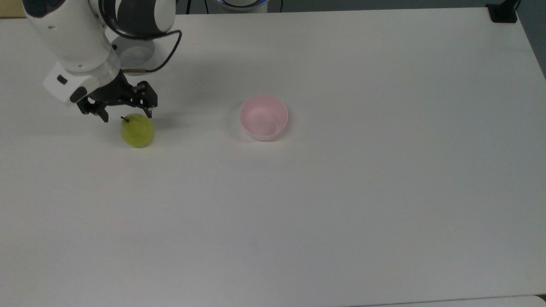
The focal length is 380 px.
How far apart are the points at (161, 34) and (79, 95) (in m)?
0.176
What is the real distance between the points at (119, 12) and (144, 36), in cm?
4.9
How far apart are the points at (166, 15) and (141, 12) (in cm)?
4.1
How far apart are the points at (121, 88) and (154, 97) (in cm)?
9.1
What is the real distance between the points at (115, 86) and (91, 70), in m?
0.073
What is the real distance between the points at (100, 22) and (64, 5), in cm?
10.7
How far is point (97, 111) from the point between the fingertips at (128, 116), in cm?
6.7
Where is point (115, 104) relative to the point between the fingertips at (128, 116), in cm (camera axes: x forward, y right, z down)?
-6.5, 0.0, -1.8
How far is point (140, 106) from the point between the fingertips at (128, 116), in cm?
6.8
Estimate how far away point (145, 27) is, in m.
0.589
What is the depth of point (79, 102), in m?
0.749
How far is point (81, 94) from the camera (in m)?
0.644
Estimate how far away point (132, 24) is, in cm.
58.3
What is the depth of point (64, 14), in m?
0.525
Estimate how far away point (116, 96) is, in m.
0.714
